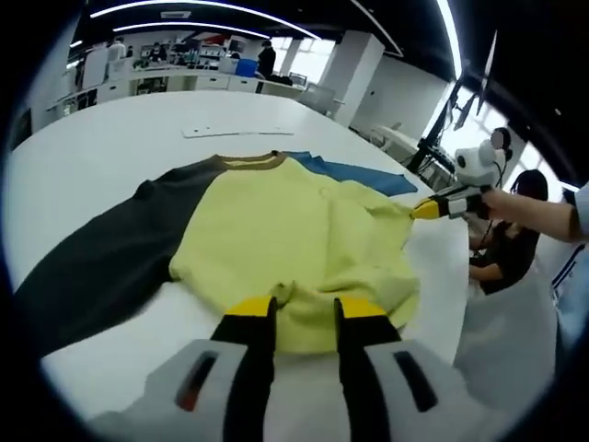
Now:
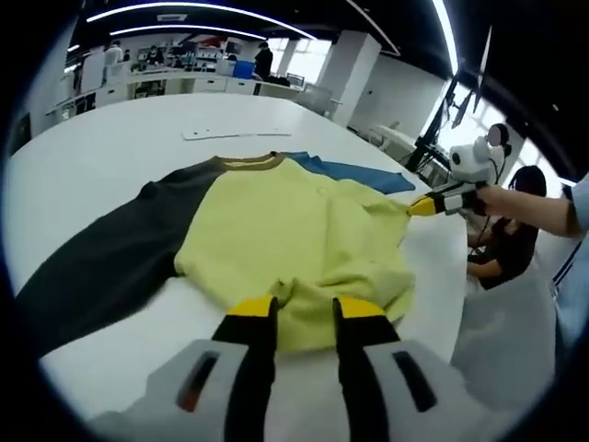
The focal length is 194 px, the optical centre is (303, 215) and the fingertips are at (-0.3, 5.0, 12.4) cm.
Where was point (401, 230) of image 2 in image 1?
[405, 233]
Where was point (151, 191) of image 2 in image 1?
[147, 190]
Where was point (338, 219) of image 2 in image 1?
[340, 221]
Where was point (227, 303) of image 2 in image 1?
[224, 309]
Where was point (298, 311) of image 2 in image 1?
[298, 315]
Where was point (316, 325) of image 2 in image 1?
[316, 329]
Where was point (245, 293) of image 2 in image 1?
[244, 294]
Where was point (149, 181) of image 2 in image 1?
[146, 180]
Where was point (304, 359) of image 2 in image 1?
[304, 363]
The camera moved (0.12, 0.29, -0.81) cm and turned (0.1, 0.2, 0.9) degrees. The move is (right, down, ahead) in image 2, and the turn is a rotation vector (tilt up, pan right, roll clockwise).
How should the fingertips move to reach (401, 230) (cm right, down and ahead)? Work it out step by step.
Match in image 1: (405, 233)
Lens distortion: small
With the camera's turn undone = (405, 233) rotated by (-0.1, -0.2, -0.9) degrees = (404, 232)
Parallax in x = 404 - 401 = 3 px, too small to triangulate
Depth ≈ 27.9 cm
Right of the camera ≈ 15.6 cm
Down from the camera ≈ 2.4 cm
Offset = (right, down, depth) - fingertips = (15.6, 2.4, 27.9) - (-0.3, 5.0, 12.4) = (15.9, -2.6, 15.5) cm
Is that point where the fingertips would close? no
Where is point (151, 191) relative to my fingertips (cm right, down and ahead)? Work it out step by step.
Match in image 1: (147, 190)
Lens distortion: too large to triangulate
Depth ≈ 18.6 cm
Right of the camera ≈ -18.9 cm
Down from the camera ≈ -3.0 cm
Offset = (right, down, depth) - fingertips = (-18.9, -3.0, 18.6) - (-0.3, 5.0, 12.4) = (-18.6, -8.0, 6.2) cm
Is that point where the fingertips would close? no
